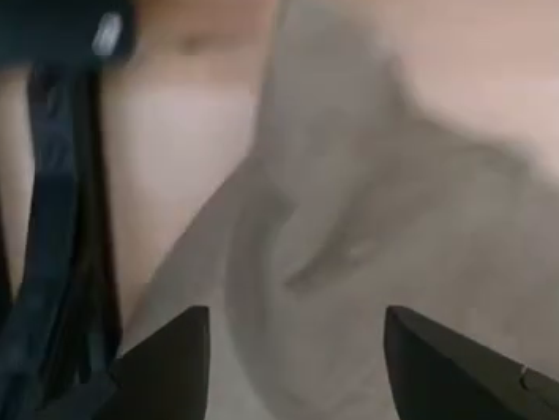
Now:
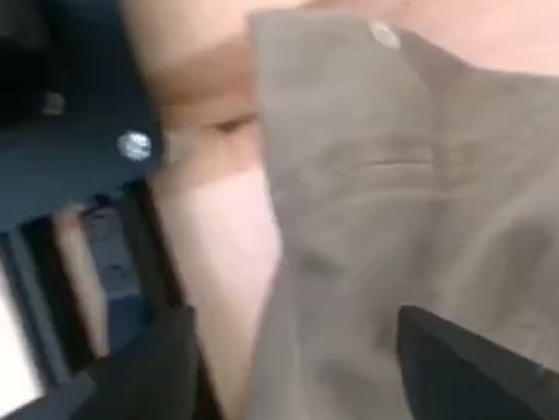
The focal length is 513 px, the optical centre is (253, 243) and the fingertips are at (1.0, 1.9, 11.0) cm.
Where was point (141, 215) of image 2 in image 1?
[88, 101]
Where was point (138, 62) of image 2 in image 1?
out of view
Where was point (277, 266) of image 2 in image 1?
[216, 189]
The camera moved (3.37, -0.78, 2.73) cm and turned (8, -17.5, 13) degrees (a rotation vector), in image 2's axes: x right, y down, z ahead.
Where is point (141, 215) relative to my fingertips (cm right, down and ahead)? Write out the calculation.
Match in image 1: (88, 101)
Lens distortion: small
With the camera's turn undone = (88, 101) rotated by (-8, 17.5, -13) degrees = (233, 201)
Disparity in x = 233 - 141 = 92 px
Pixels from centre = 233 - 253 = -20 px
Depth = (focal length × move right - pixels from centre × move ahead) / disparity = (513 × 3.37 - (-20) × 2.73) / 92 = (1728.81 - (-54.6)) / 92 = 1783.41 / 92 = 19.4 cm
Right of the camera = (x - centre x) × depth / focal length = (141 - 253) × 19.4 / 513 = -4.2 cm
Down from the camera = (y - centre y) × depth / focal length = (215 - 243) × 19.4 / 513 = -1.1 cm
Offset = (right, down, depth) - fingertips = (-4.2, -1.1, 19.4) - (1.0, 1.9, 11.0) = (-5.2, -3.0, 8.4) cm
Between the fingers? no
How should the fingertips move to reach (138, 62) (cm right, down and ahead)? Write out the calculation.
Match in image 1: out of view, so can't triangulate
Estimated depth ≈ 17.6 cm
Right of the camera = (x - centre x) × depth / focal length = (138 - 253) × 17.6 / 513 = -3.9 cm
Down from the camera = (y - centre y) × depth / focal length = (62 - 243) × 17.6 / 513 = -6.2 cm
Offset = (right, down, depth) - fingertips = (-3.9, -6.2, 17.6) - (1.0, 1.9, 11.0) = (-4.9, -8.1, 6.6) cm
Between the fingers? no
